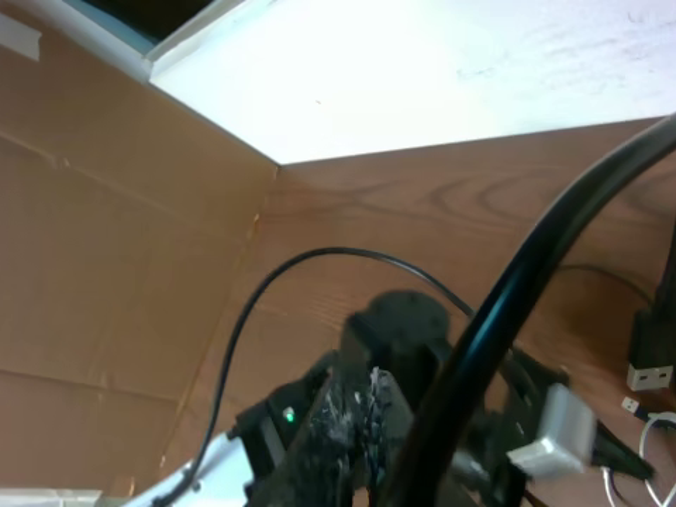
Pixel 255,413 vs pixel 35,20: is the first one farther from the camera? No
Checking: how far is pixel 172,424 from pixel 14,27? Give it in cm. 83.5
In terms of depth, which comes first from the camera: pixel 645,444 or pixel 283,441? pixel 283,441
Of pixel 172,424 and pixel 261,445, which has the smaller depth? pixel 261,445
